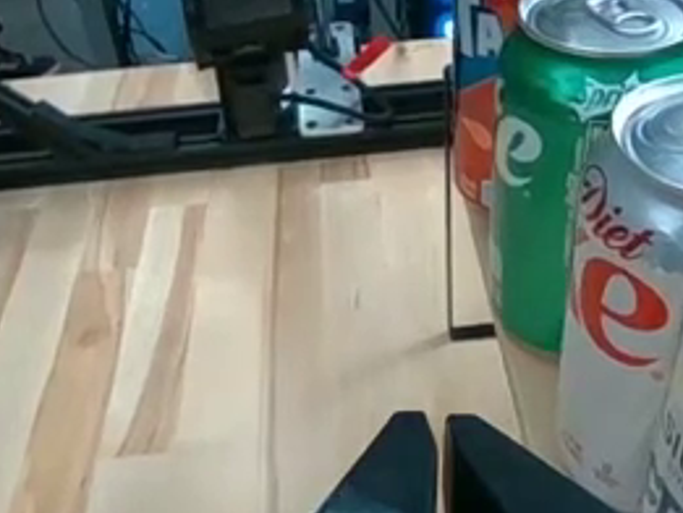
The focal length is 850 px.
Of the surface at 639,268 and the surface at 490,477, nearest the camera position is the surface at 490,477.
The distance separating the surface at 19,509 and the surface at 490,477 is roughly forty-three centimetres.
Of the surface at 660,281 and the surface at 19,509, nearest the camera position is the surface at 660,281.
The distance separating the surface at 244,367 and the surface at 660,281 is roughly thirty-six centimetres.
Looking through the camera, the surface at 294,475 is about forty-six centimetres away.
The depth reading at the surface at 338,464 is forty-six centimetres.
